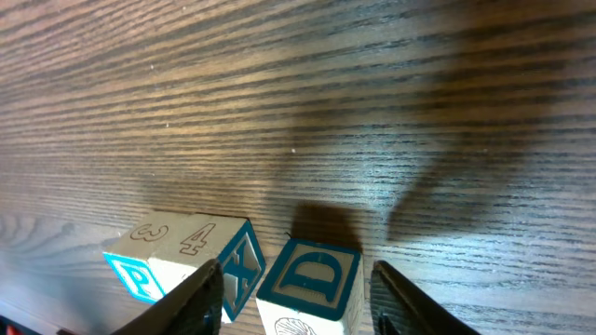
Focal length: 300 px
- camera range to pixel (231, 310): 116mm.
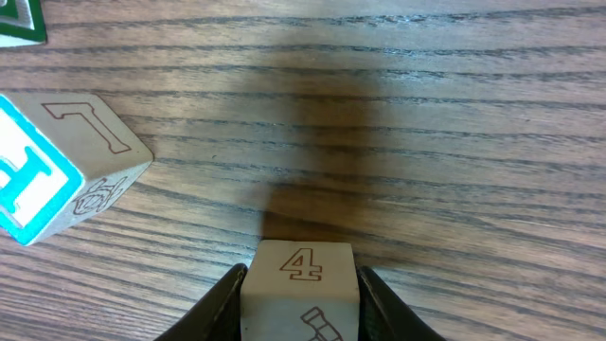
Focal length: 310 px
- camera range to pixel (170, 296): 117mm.
